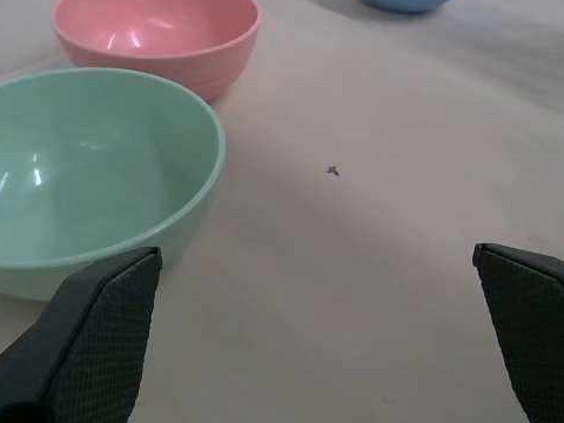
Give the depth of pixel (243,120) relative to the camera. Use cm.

30.6 centimetres, roughly.

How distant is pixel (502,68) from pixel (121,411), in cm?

Approximately 41.2 centimetres.

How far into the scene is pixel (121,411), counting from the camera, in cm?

I'd say 7.6 centimetres.

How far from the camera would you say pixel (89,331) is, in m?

About 0.066 metres.

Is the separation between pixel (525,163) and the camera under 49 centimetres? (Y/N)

Y

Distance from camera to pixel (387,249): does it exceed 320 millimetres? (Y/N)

N

